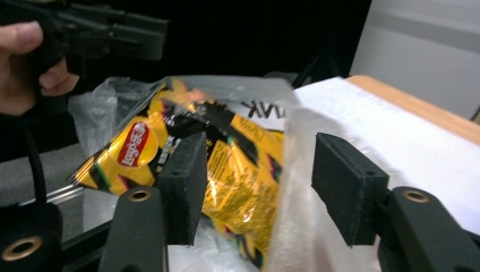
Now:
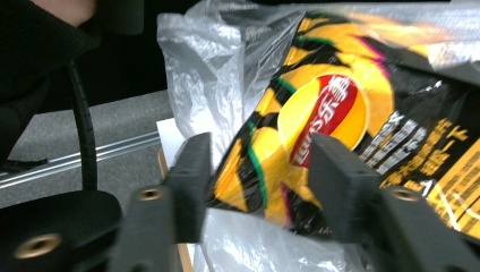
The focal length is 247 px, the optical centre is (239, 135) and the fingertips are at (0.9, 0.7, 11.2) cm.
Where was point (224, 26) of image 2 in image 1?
[106, 97]
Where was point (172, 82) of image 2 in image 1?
[79, 129]
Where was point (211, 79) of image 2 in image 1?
[97, 126]
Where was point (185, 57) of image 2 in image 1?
[83, 116]
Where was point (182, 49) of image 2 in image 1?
[81, 113]
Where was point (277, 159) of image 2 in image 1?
[108, 162]
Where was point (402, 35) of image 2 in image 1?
[182, 96]
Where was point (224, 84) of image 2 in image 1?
[103, 128]
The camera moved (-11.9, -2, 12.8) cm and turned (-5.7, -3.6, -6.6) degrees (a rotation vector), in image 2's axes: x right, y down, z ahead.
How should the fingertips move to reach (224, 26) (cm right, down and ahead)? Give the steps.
In image 1: (106, 97)
Lens distortion: small
With the camera's turn undone = (106, 97) rotated by (5.7, 3.6, 6.6) degrees = (129, 59)
Parallax in x = 129 − 224 = -95 px
Pixels from centre = 129 − 239 = -110 px
Depth = (focal length × move right − pixels from centre × move ahead) ÷ parallax = (247 × (-11.9) − (-110) × 12.8) ÷ (-95) = (-2939.3 − (-1408)) ÷ (-95) = -1531.3 ÷ (-95) = 16.1 cm
Right of the camera = (x − centre x) × depth ÷ focal length = (224 − 239) × 16.1 ÷ 247 = -1.0 cm
Down from the camera = (y − centre y) × depth ÷ focal length = (26 − 135) × 16.1 ÷ 247 = -7.1 cm
From the fingertips = (right, down, depth) − fingertips = (-1.0, -7.1, 16.1) − (0.9, 0.7, 11.2) = (-1.9, -7.8, 4.9) cm
If I closed now, would that point be between the fingertips? no
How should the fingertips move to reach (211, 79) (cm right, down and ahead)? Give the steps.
In image 1: (97, 126)
Lens distortion: small
With the camera's turn undone = (97, 126) rotated by (5.7, 3.6, 6.6) degrees = (119, 87)
Parallax in x = 119 − 211 = -92 px
Pixels from centre = 119 − 239 = -120 px
Depth = (focal length × move right − pixels from centre × move ahead) ÷ parallax = (247 × (-11.9) − (-120) × 12.8) ÷ (-92) = (-2939.3 − (-1536)) ÷ (-92) = -1403.3 ÷ (-92) = 15.3 cm
Right of the camera = (x − centre x) × depth ÷ focal length = (211 − 239) × 15.3 ÷ 247 = -1.7 cm
Down from the camera = (y − centre y) × depth ÷ focal length = (79 − 135) × 15.3 ÷ 247 = -3.5 cm
From the fingertips = (right, down, depth) − fingertips = (-1.7, -3.5, 15.3) − (0.9, 0.7, 11.2) = (-2.6, -4.2, 4.1) cm
If I closed now, would that point be between the fingertips? no
